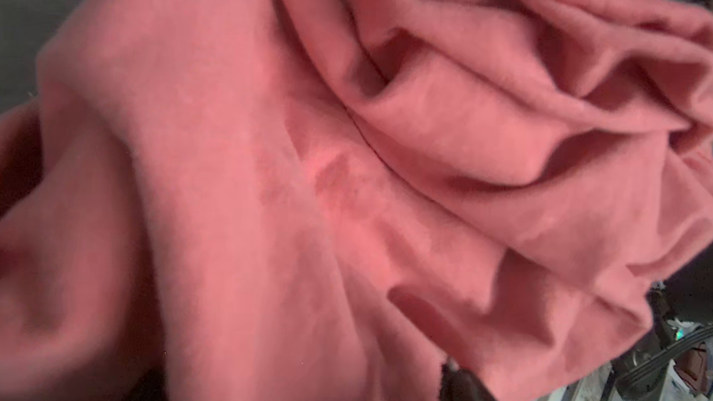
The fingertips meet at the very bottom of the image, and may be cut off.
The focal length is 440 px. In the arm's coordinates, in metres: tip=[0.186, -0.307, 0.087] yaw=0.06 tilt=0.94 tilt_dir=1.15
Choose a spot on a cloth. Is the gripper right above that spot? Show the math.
Cloth: pixel (357, 152)
Going straight down, the gripper lands at: (310, 398)
Offset right in the picture ≈ 0.016 m
Offset up in the picture ≈ 0.055 m
Picture right, in the arm's axes = (cos(yaw), sin(yaw)) = (cos(0.06), sin(0.06)) = (0.998, 0.060)
Picture up, in the arm's axes = (-sin(yaw), cos(yaw)) = (-0.060, 0.998)
Move = offset right × picture right + offset up × picture up = 0.016 × (0.998, 0.060) + 0.055 × (-0.060, 0.998) = (0.013, 0.056) m
Target = tip + move = (0.186, -0.307) + (0.013, 0.056) = (0.199, -0.251) m
Distance to move = √(0.013² + 0.056²) = 0.057 m
Lined up (within 0.02 m)? 0.057 ≥ 0.02, so no
